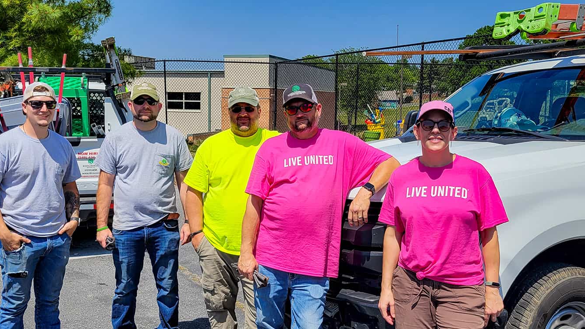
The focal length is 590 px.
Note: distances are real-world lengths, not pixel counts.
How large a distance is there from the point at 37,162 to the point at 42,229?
1.39 ft

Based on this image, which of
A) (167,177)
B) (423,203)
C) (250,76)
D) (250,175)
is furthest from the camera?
(250,76)

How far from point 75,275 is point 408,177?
464 centimetres

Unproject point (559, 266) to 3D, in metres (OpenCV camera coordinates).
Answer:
(1.45, 0.55, 3.24)

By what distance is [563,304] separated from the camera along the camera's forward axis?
3219 mm

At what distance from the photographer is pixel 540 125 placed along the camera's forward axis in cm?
398

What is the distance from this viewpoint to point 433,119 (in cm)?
282

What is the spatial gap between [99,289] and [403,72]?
45.3 feet

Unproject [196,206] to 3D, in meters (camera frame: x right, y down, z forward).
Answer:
(-0.64, 0.28, 3.88)

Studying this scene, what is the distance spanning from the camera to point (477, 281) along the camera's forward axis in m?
2.79

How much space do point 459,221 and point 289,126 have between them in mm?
1041

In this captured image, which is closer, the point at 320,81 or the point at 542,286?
the point at 542,286

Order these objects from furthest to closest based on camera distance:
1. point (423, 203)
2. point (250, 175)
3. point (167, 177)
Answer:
1. point (167, 177)
2. point (250, 175)
3. point (423, 203)

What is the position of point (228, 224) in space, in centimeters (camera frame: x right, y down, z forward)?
(-41, 38, 370)

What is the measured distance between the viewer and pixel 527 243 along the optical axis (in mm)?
3011

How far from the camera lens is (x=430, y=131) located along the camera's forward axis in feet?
9.24

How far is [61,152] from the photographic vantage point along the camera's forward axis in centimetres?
377

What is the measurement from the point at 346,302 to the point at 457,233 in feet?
2.35

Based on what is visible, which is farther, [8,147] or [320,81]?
[320,81]

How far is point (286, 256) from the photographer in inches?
123

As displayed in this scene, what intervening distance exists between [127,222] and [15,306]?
34.3 inches

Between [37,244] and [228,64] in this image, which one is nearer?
[37,244]

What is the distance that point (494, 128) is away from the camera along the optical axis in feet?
13.7
